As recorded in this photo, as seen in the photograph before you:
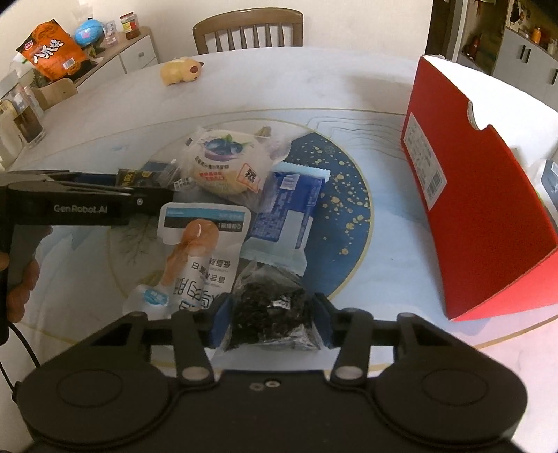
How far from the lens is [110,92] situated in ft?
1.426

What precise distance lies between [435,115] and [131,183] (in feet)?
0.886

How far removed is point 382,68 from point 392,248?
397 millimetres

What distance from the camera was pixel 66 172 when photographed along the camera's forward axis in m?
0.176

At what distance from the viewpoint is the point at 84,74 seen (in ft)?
1.748

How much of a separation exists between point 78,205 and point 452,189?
0.827 ft

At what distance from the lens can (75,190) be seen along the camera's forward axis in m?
0.122

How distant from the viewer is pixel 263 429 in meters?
0.040

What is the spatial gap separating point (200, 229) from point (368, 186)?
0.152 meters

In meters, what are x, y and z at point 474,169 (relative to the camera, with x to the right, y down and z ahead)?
(0.130, -0.045, 0.128)

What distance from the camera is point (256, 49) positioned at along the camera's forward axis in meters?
0.457

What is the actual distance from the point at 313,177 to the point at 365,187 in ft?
0.168

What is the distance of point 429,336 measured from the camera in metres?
0.069

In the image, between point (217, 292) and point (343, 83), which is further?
point (343, 83)

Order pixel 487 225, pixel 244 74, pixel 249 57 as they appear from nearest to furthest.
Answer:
pixel 487 225 < pixel 244 74 < pixel 249 57

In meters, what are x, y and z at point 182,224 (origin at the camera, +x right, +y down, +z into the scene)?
(-0.070, -0.011, 0.191)

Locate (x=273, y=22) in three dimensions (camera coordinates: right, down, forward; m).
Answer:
(0.000, -0.887, 0.800)

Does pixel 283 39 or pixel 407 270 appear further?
pixel 283 39

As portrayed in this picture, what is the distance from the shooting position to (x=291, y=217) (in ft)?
0.626

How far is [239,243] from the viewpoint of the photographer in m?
0.186

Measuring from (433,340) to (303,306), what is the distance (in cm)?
7.5

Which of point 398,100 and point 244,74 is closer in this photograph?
point 398,100

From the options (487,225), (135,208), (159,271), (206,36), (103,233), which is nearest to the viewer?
(487,225)
